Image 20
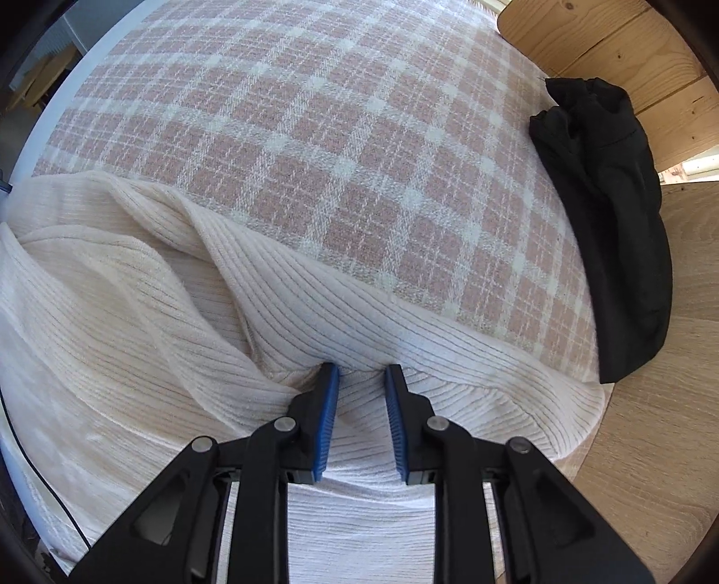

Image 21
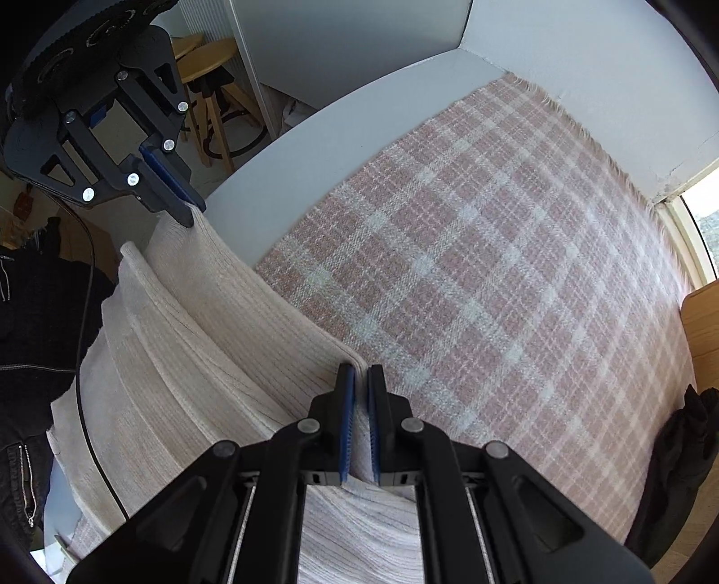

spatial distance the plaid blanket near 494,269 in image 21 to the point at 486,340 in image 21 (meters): 0.046
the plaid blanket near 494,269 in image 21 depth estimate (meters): 0.162
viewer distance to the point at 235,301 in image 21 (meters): 0.158
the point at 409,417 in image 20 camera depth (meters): 0.083
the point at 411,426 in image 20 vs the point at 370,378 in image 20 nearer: point at 411,426 in image 20
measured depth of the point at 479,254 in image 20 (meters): 0.149
